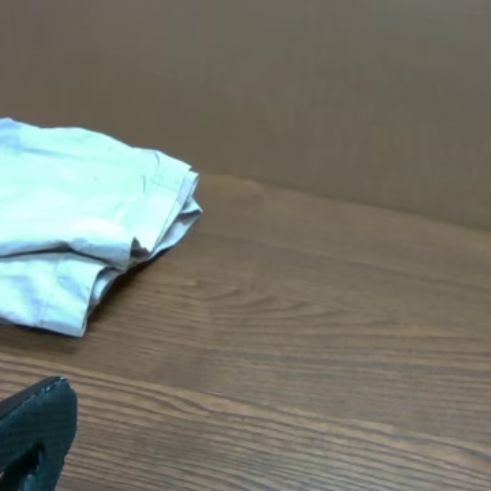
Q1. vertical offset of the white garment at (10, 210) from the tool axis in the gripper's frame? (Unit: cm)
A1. It's 5.9 cm down.

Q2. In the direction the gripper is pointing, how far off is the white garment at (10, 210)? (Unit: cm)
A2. Around 26.3 cm to go.

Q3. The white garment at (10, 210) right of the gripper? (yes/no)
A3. No

